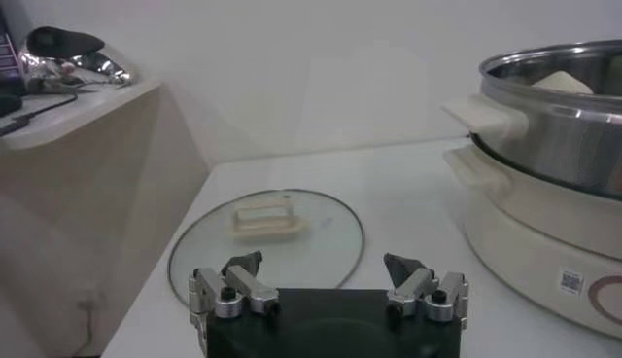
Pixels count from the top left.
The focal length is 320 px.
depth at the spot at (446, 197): 51.7 centimeters.
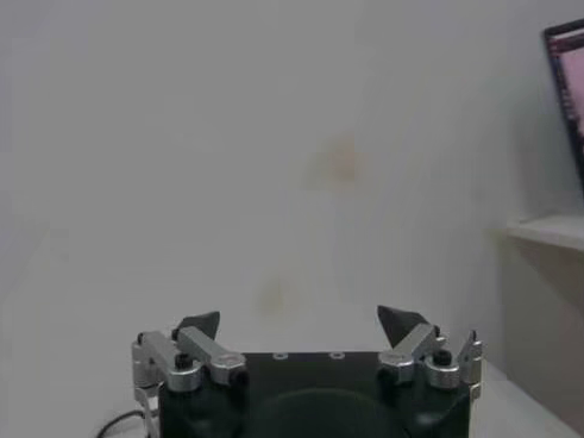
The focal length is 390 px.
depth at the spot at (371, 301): 62.5 centimeters.
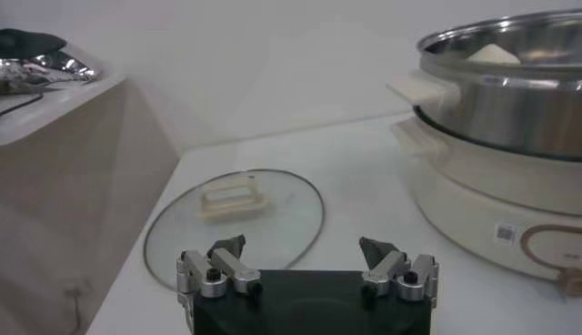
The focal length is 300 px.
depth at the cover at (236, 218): 47.4 centimeters.
